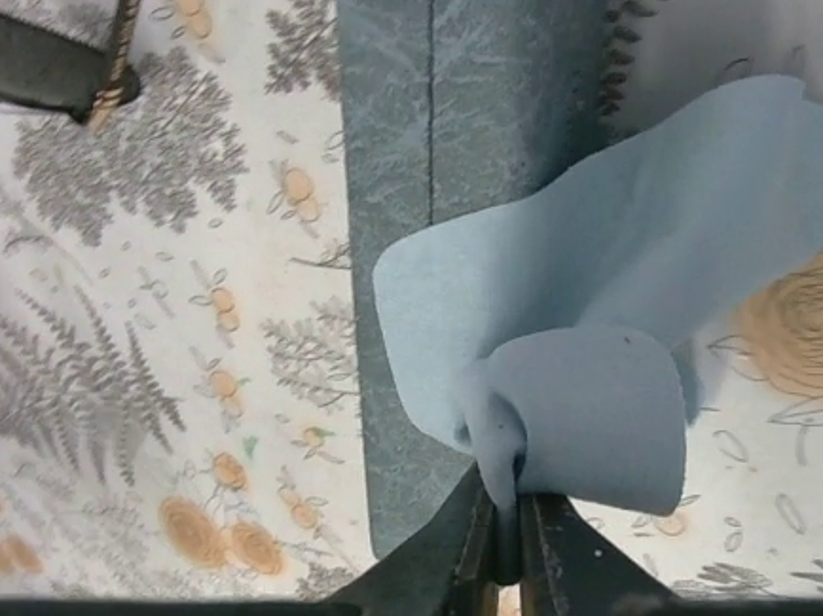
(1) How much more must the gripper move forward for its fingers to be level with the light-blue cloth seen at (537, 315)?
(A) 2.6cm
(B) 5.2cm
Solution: A
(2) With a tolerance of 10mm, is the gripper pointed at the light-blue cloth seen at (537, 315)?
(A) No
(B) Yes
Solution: A
